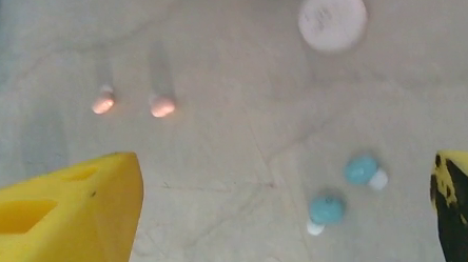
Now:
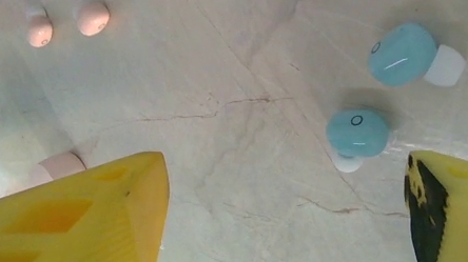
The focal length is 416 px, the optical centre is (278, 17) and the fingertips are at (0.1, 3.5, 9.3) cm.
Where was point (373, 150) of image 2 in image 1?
[334, 220]
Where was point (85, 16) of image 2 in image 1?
[161, 103]
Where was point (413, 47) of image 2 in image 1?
[367, 165]
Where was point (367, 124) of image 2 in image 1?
[334, 203]
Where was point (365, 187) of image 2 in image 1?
[317, 251]
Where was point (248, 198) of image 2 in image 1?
[229, 256]
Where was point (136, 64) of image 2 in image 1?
[178, 145]
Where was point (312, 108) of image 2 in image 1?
[300, 196]
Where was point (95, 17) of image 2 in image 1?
[167, 106]
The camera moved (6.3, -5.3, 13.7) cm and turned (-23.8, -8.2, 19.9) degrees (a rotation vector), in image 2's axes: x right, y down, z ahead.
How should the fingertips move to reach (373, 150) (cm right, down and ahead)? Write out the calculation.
In image 1: (334, 220)
Lens distortion: small
Corrected for the turn = (334, 220) rotated by (23.8, 8.2, -19.9) degrees = (422, 1)
Shift in y = 1 - 150 = -149 px
Pixels from centre = 1 - 17 = -16 px
Depth = (focal length · move down - pixels from centre · move ahead) / shift = (416 · (-5.3) - (-16) · 13.7) / (-149) = (-2204.8 - (-219.2)) / (-149) = -1985.6 / (-149) = 13.3 cm
Right of the camera = (x - centre x) · depth / focal length = (373 - 278) · 13.3 / 416 = 3.0 cm
Down from the camera = (y - centre y) · depth / focal length = (150 - 17) · 13.3 / 416 = 4.3 cm
Offset = (right, down, depth) - fingertips = (3.0, 4.3, 13.3) - (0.1, 3.5, 9.3) = (2.9, 0.8, 4.0) cm
Between the fingers? no
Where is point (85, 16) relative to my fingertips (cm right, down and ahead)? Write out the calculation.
In image 1: (161, 103)
Lens distortion: small
Corrected for the turn = (161, 103) rotated by (23.8, 8.2, -19.9) degrees = (229, -46)
Shift in x = 229 - 85 = 144 px
Pixels from centre = 229 - 278 = -49 px
Depth = (focal length · move right - pixels from centre · move ahead) / shift = (416 · 6.3 - (-49) · 13.7) / 144 = (2620.8 - (-671.3)) / 144 = 3292.1 / 144 = 22.9 cm
Right of the camera = (x - centre x) · depth / focal length = (85 - 278) · 22.9 / 416 = -10.6 cm
Down from the camera = (y - centre y) · depth / focal length = (16 - 17) · 22.9 / 416 = -0.1 cm
Offset = (right, down, depth) - fingertips = (-10.6, -0.1, 22.9) - (0.1, 3.5, 9.3) = (-10.7, -3.6, 13.6) cm
Between the fingers? no
